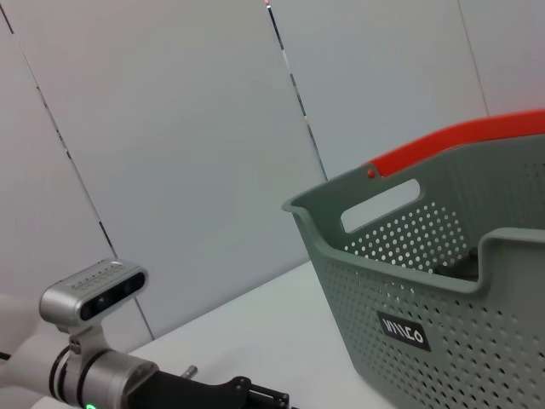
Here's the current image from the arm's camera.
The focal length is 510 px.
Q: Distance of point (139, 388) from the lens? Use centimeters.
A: ~42.3 cm
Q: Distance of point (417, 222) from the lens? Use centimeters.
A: ~59.8 cm
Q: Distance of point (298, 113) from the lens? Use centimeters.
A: ~90.5 cm
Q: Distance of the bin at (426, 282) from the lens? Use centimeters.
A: ~32.6 cm
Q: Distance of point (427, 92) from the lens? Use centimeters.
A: ~66.9 cm
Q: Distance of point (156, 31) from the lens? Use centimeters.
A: ~82.2 cm
